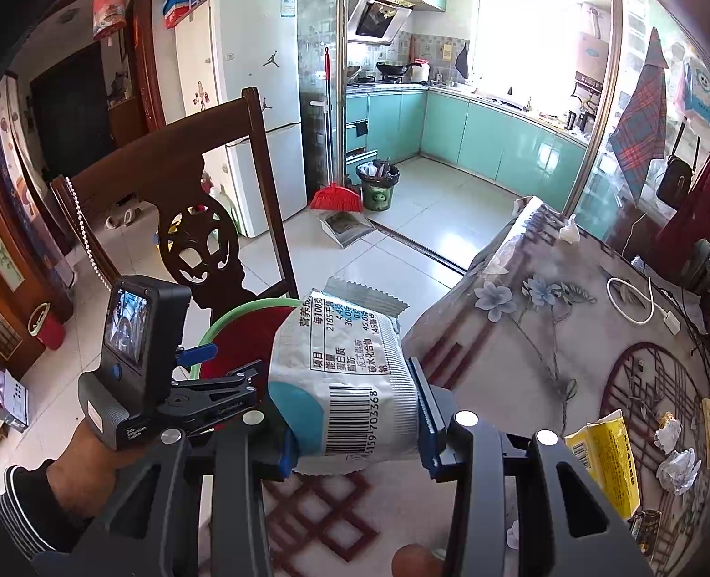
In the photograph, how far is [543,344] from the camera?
0.274m

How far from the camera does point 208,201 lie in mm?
461

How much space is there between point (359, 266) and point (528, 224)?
3.458 ft

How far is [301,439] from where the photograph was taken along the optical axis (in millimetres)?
81

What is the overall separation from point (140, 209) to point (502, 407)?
9.748 ft

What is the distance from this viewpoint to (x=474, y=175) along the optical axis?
92.73 inches

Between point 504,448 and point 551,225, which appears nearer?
point 504,448

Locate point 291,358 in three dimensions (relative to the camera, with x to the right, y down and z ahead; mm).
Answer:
(-21, 23, 89)

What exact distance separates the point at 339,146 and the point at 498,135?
4.992 ft

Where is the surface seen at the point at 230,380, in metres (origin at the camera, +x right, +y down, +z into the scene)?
(-0.102, 0.075, 0.205)

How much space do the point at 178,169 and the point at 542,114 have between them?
274.0 cm

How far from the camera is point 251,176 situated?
136.8 cm

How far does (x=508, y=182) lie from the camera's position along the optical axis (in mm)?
2153

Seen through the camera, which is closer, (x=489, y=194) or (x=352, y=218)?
(x=352, y=218)

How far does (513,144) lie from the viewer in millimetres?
1902

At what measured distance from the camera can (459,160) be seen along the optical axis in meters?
2.359

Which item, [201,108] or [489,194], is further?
[489,194]
